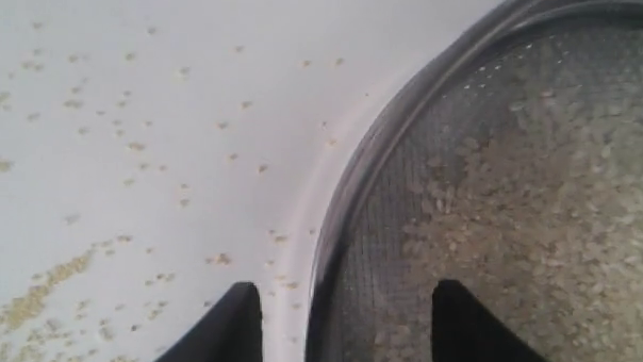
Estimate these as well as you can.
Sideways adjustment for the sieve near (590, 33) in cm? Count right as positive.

7.6

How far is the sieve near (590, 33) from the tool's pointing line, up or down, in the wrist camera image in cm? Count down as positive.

-5.7

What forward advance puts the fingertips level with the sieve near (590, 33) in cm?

6.8

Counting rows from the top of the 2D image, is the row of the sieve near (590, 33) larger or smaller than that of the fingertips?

smaller

